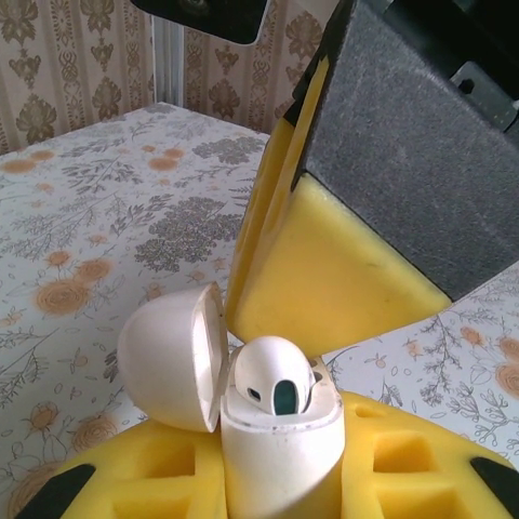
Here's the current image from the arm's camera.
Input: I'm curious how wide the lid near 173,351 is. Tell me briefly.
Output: The breadth of the lid near 173,351 is about 2.0 centimeters.
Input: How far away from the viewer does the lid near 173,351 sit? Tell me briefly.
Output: Seen from the camera, the lid near 173,351 lies at a depth of 6.1 centimeters.
